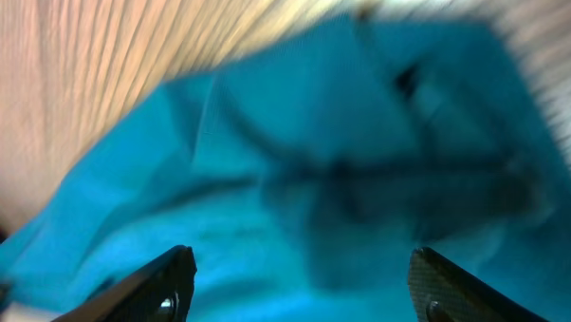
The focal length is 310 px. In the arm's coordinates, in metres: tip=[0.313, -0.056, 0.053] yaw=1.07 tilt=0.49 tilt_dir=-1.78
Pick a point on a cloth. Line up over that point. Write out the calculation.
Cloth: pixel (355, 147)
Where the gripper would land: (357, 169)
Error right in the image: about -0.002 m
Error up in the image: about 0.010 m
Image right, in the arm's axes = (cos(yaw), sin(yaw)) = (cos(1.07), sin(1.07)) = (0.480, 0.877)
Image up, in the arm's axes = (-sin(yaw), cos(yaw)) = (-0.877, 0.480)
Move = error right * image right + error up * image up = -0.002 * (0.480, 0.877) + 0.010 * (-0.877, 0.480) = (-0.010, 0.003) m
Goal = tip + move = (0.313, -0.056) + (-0.010, 0.003) = (0.303, -0.053) m
Distance to move = sqrt((-0.010)^2 + 0.003^2) = 0.010 m
Already lined up (within 0.02 m)? 0.010 < 0.02, so yes
